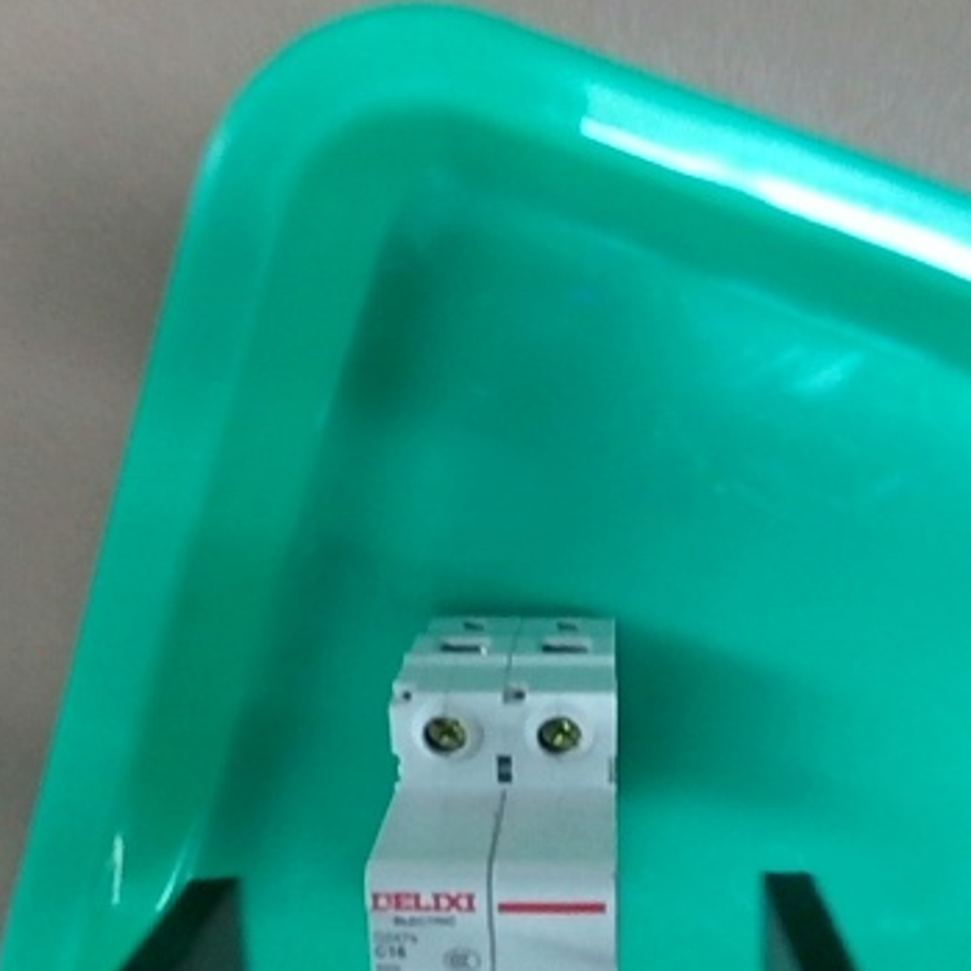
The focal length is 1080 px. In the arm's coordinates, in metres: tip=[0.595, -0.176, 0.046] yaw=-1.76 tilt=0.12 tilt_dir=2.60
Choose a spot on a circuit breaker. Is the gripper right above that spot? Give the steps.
Circuit breaker: at (499, 919)
Where the gripper would land: (500, 910)
Error right in the picture: about 0.001 m
Error up in the picture: about 0.008 m
Picture right, in the arm's axes = (cos(yaw), sin(yaw)) = (cos(-1.76), sin(-1.76)) = (-0.188, -0.982)
Picture up, in the arm's axes = (-sin(yaw), cos(yaw)) = (0.982, -0.188)
Move = error right * picture right + error up * picture up = 0.001 * (-0.188, -0.982) + 0.008 * (0.982, -0.188) = (0.008, -0.002) m
Goal = tip + move = (0.595, -0.176) + (0.008, -0.002) = (0.603, -0.178) m
Length of the move = sqrt(0.008^2 + (-0.002)^2) = 0.008 m
Lined up (within 0.02 m)? 0.008 < 0.02, so yes
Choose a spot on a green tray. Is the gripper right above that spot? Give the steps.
Green tray: at (318, 268)
Where the gripper would land: (500, 910)
Error right in the picture: about -0.032 m
Error up in the picture: about 0.096 m
Picture right, in the arm's axes = (cos(yaw), sin(yaw)) = (cos(-1.76), sin(-1.76)) = (-0.188, -0.982)
Picture up, in the arm's axes = (-sin(yaw), cos(yaw)) = (0.982, -0.188)
Move = error right * picture right + error up * picture up = -0.032 * (-0.188, -0.982) + 0.096 * (0.982, -0.188) = (0.100, 0.013) m
Goal = tip + move = (0.595, -0.176) + (0.100, 0.013) = (0.695, -0.163) m
Length of the move = sqrt(0.100^2 + 0.013^2) = 0.101 m
Lined up (within 0.02 m)? 0.101 >= 0.02, so no
